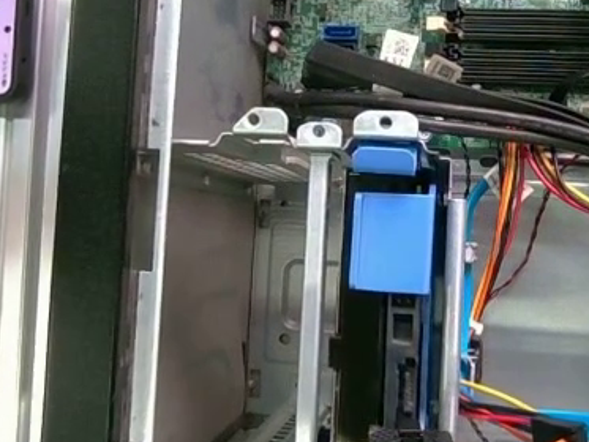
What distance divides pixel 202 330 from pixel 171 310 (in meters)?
0.034

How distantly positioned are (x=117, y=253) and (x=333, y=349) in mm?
61

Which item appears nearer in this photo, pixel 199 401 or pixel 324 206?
pixel 324 206

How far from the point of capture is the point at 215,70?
0.260 m

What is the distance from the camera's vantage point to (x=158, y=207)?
16.8 centimetres

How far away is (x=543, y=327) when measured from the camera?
0.982ft

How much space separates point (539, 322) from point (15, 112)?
0.310 meters

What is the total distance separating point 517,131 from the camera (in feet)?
0.741

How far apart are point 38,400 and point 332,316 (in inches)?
9.97

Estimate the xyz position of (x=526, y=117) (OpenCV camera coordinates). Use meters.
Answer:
(0.087, -0.039, 0.224)

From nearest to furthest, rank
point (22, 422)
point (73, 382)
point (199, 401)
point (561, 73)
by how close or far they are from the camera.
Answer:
point (73, 382) < point (199, 401) < point (561, 73) < point (22, 422)

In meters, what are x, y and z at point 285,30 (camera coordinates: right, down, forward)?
(-0.004, -0.096, 0.315)

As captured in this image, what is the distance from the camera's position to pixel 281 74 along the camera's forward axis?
1.040ft

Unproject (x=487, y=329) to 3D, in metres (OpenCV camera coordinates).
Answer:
(0.095, 0.053, 0.299)

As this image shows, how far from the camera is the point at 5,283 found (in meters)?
0.372

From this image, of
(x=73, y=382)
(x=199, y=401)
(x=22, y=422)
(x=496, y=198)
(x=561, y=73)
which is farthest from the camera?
(x=22, y=422)

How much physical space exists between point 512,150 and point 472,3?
9.9 centimetres

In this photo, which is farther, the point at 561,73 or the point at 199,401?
the point at 561,73

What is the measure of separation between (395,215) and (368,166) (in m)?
0.015

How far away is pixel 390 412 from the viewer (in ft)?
0.541

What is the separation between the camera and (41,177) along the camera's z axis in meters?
0.369

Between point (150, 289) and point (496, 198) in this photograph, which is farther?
point (496, 198)

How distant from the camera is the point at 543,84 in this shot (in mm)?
281
